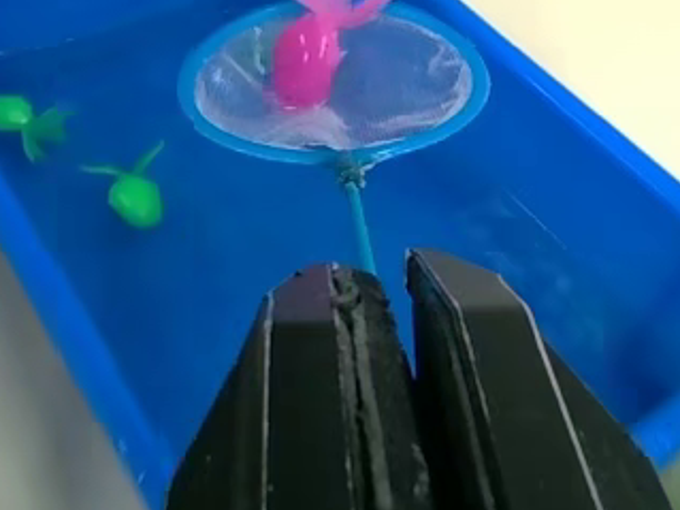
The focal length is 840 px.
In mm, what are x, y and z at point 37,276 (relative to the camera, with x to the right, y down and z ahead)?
(-84, 6, 231)

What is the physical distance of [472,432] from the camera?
6.4cm

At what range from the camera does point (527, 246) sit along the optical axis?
0.302 m

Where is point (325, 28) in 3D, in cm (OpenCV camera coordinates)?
(-0.4, -6.1, 22.3)

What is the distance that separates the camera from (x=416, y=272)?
0.083 metres

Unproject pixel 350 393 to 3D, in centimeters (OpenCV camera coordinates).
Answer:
(0.1, 1.1, 6.5)

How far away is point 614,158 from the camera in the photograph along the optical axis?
10.74 inches

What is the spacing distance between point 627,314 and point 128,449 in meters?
0.172

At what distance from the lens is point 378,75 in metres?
0.214

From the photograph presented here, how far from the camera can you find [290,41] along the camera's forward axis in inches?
8.54

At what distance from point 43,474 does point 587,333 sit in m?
0.182

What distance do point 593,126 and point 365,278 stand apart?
0.713 feet

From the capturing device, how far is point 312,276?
0.083 m

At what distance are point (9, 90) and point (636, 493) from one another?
0.321m

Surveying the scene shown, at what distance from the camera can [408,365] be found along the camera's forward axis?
0.237 ft

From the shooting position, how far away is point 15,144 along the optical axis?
12.49 inches
